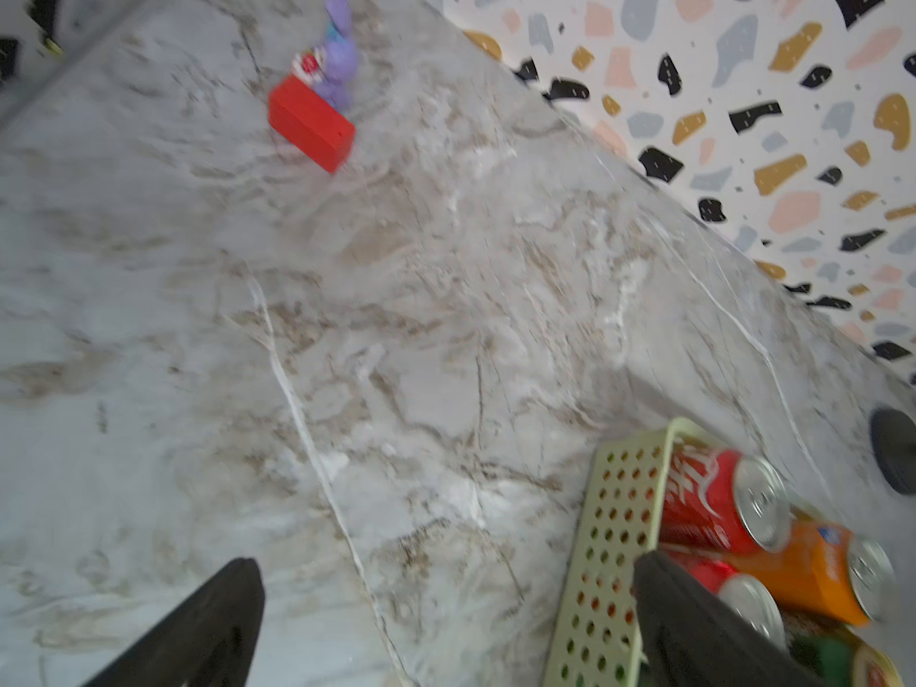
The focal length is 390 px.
how much distance between gripper fingers and the purple toy at [339, 60]
Report lengths in centimeters.
32.9

